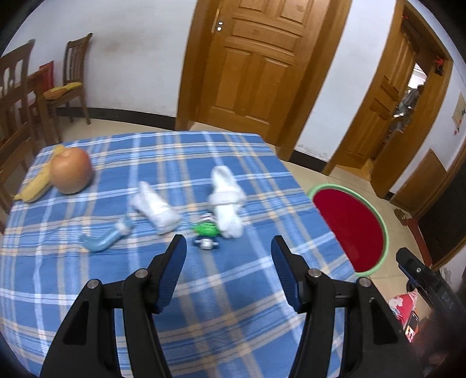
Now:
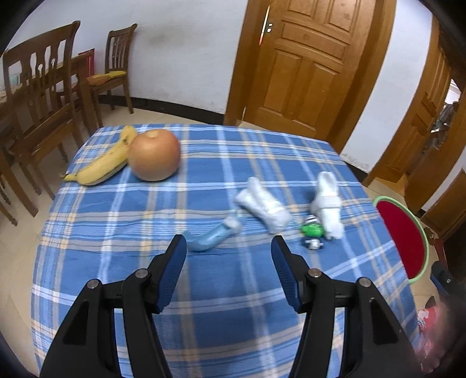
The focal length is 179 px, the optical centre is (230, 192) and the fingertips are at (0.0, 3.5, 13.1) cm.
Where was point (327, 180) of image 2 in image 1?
[222, 175]
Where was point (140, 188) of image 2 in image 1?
[63, 201]
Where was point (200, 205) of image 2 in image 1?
[102, 211]
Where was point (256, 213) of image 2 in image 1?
[146, 215]
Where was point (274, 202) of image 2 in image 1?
[160, 204]
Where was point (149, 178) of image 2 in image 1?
[67, 191]
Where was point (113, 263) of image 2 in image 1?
[43, 264]
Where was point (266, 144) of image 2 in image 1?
[180, 145]
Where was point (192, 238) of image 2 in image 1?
[91, 241]
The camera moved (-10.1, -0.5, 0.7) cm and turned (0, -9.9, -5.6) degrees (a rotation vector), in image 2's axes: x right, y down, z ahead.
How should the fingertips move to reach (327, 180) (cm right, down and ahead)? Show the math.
Match in image 1: (222, 175)
Lens distortion: too large to triangulate
Estimated depth ≈ 21.5 cm
Right of the camera ≈ 12.9 cm
Down from the camera ≈ -1.6 cm
Offset = (right, down, depth) - fingertips = (12.9, -1.6, 21.5) - (0.0, 3.5, 13.1) = (12.9, -5.1, 8.4) cm
If I closed now, would that point be between the fingertips? no
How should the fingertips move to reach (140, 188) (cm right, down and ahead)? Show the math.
Match in image 1: (63, 201)
Lens distortion: too large to triangulate
Estimated depth ≈ 21.4 cm
Right of the camera ≈ -11.8 cm
Down from the camera ≈ -0.5 cm
Offset = (right, down, depth) - fingertips = (-11.8, -0.5, 21.4) - (0.0, 3.5, 13.1) = (-11.8, -4.0, 8.3) cm
If I closed now, would that point be between the fingertips? no
